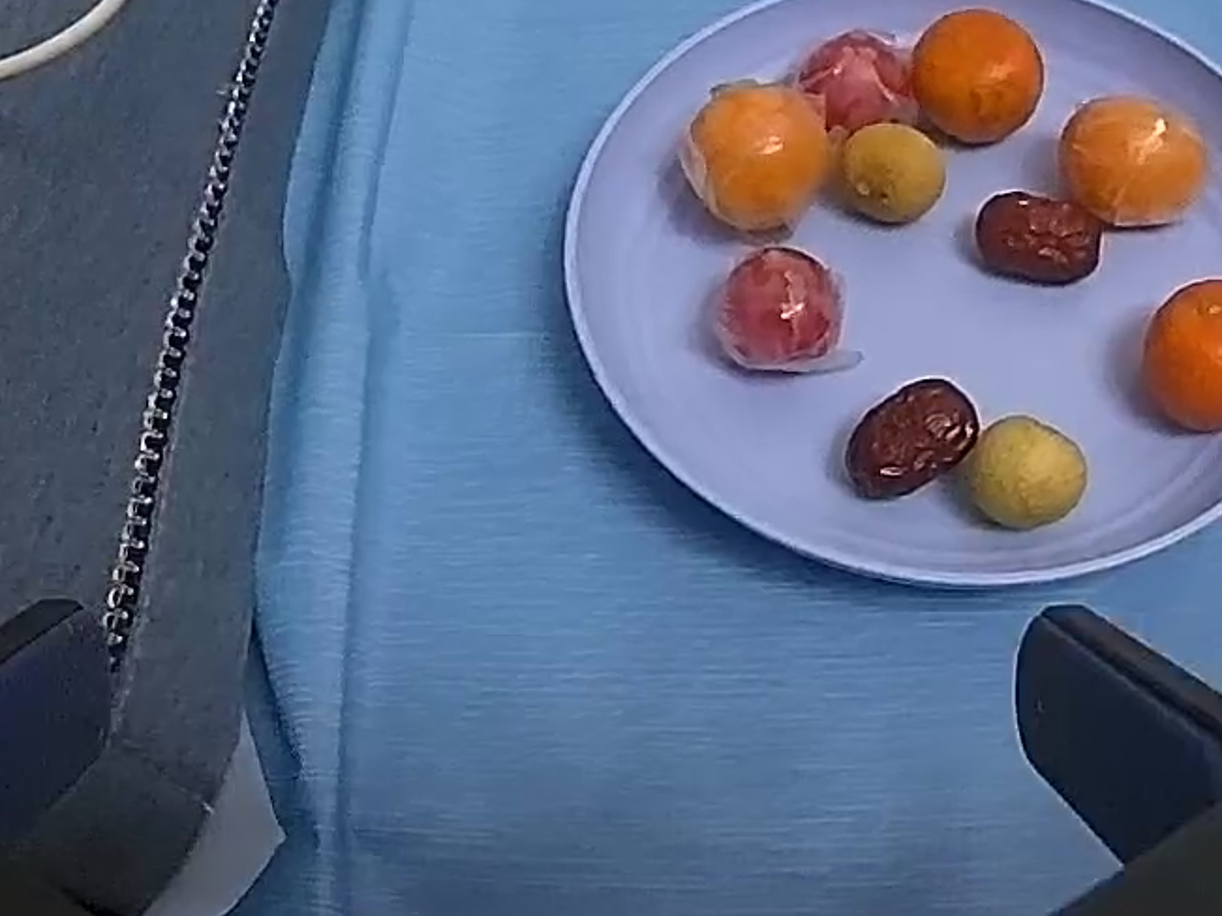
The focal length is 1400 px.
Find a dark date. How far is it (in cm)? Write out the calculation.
Position in the image: (920, 434)
Endpoints: (846, 476), (969, 403)
Size in pixels = √((969 - 846)² + (476 - 403)²) = 143 px
Actual size ≈ 3.3 cm
Depth = focal length · actual size / size in pixels = 1400 · 3.3 / 143 = 32.3 cm
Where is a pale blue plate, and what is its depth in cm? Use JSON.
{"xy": [755, 443], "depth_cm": 33.4}
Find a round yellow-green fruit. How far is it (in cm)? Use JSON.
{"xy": [1025, 477], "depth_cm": 30.0}
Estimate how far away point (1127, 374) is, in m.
0.331
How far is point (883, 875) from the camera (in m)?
0.272
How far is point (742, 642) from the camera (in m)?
0.307
